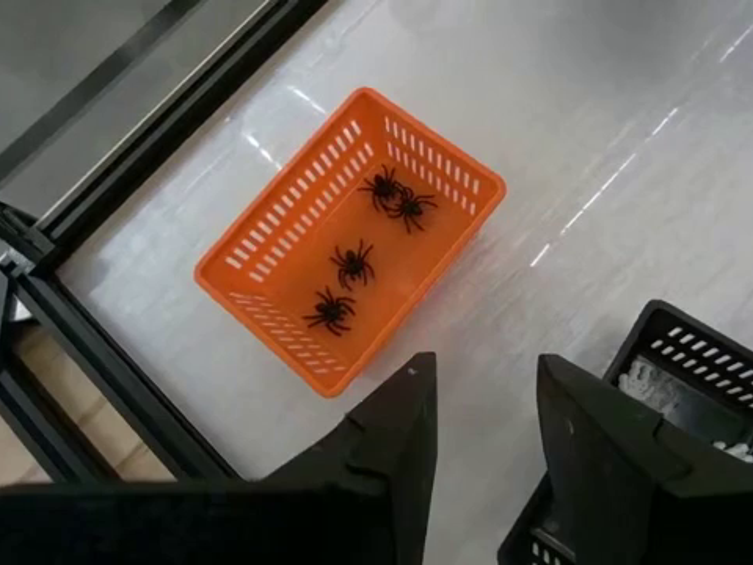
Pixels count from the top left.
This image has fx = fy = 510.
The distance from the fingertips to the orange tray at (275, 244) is ten inches.
